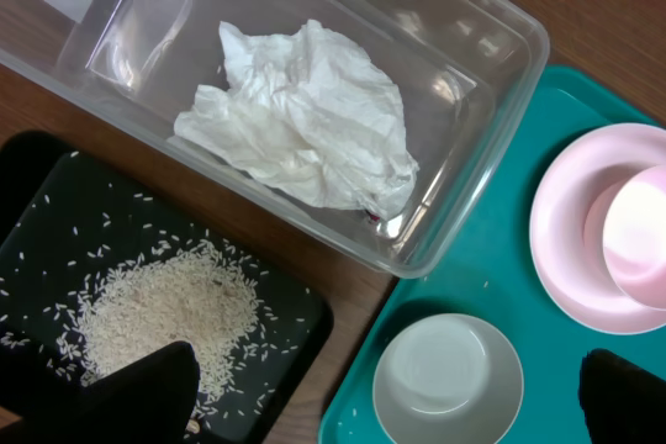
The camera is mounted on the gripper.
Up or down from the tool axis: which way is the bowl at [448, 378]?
down

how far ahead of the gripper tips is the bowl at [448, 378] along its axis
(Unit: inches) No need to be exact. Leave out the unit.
7

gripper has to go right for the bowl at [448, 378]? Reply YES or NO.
YES

